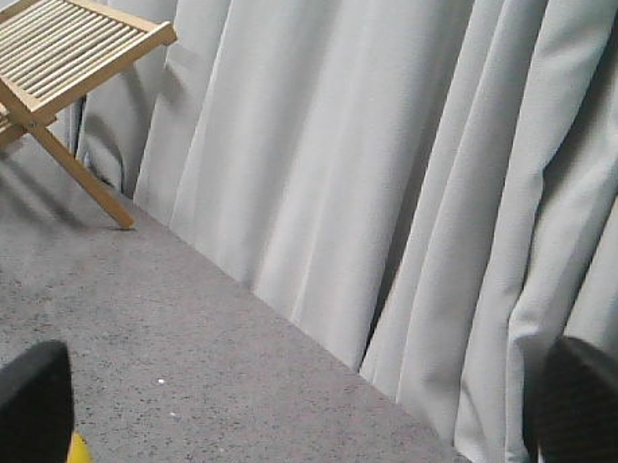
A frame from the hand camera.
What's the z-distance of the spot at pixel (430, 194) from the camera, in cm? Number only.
57.9
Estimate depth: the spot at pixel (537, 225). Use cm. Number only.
49.8
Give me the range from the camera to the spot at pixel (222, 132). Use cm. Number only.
80.8
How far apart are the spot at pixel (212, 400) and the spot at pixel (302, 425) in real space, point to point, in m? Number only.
0.078
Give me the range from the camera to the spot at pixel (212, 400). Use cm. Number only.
55.8
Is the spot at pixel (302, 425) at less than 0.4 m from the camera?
Nope.
